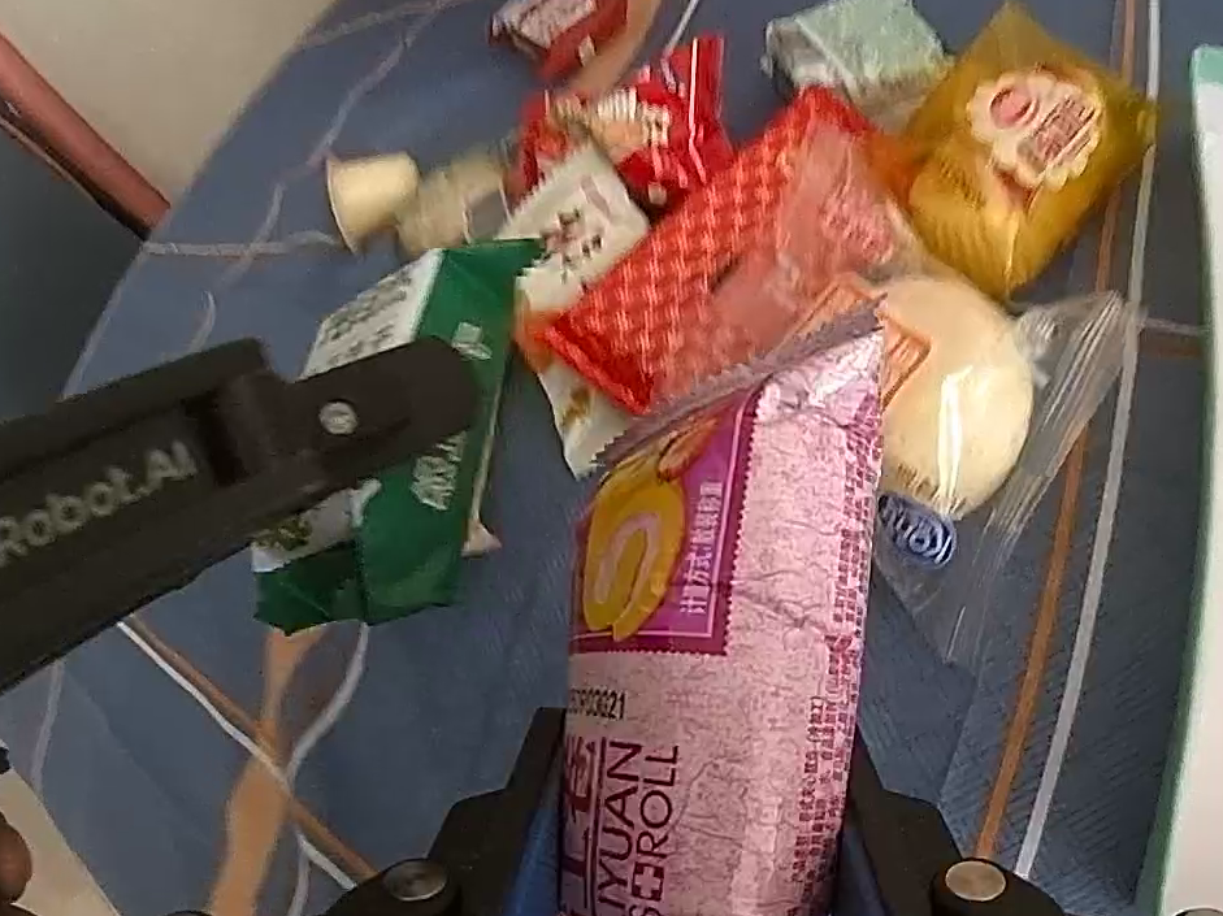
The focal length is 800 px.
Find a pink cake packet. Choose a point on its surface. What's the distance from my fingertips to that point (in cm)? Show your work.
Where the fingertips would meet: at (689, 737), depth ~ 12.9 cm
Pink cake packet: at (723, 710), depth ~ 8.3 cm
Ahead = object depth - fingertip depth = 8.3 - 12.9 = -4.6 cm
Right of the fingertips ~ 0.3 cm
Down from the fingertips ~ -1.6 cm
Straight-line distance = sqrt(ahead**2 + right**2 + down**2) = sqrt((-4.6)**2 + 0.3**2 + (-1.6)**2) = 4.9 cm
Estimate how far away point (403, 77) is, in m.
0.41
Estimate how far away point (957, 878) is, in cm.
7.5
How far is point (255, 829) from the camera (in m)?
0.23
